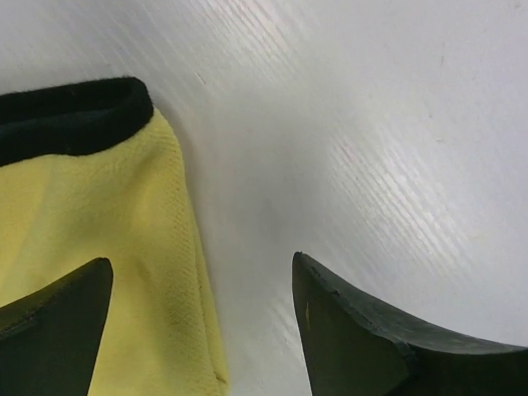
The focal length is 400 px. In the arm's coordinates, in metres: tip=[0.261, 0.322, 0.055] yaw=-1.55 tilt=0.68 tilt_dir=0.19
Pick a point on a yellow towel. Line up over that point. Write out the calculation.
Yellow towel: at (17, 187)
Spot straight below the gripper: (208, 250)
Gap right in the picture: about -0.078 m
Gap up in the picture: about 0.028 m
Picture right, in the arm's axes = (cos(yaw), sin(yaw)) = (cos(-1.55), sin(-1.55)) = (0.021, -1.000)
Picture up, in the arm's axes = (-sin(yaw), cos(yaw)) = (1.000, 0.021)
Move = gap right * picture right + gap up * picture up = -0.078 * (0.021, -1.000) + 0.028 * (1.000, 0.021) = (0.026, 0.079) m
Target = tip + move = (0.261, 0.322) + (0.026, 0.079) = (0.287, 0.401) m
Distance to move = sqrt(0.026^2 + 0.079^2) = 0.083 m
Lined up already (within 0.02 m)? 0.083 >= 0.02, so no
